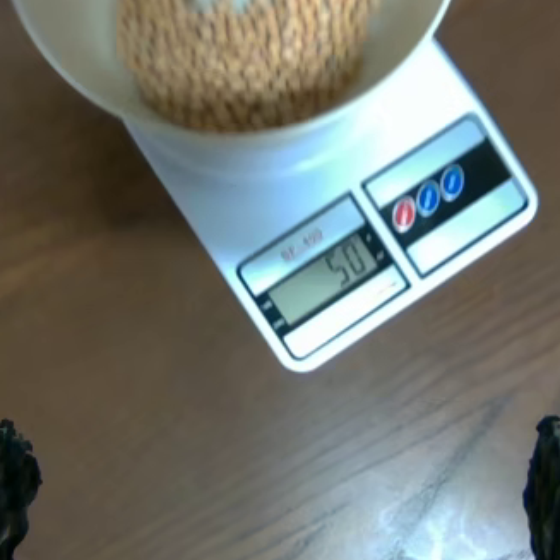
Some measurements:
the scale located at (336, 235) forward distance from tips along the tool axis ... 177 mm
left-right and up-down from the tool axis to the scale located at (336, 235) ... 25 mm to the right, then 32 mm down
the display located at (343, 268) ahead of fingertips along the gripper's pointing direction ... 171 mm
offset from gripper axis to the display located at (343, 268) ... 29 mm to the right, then 46 mm down
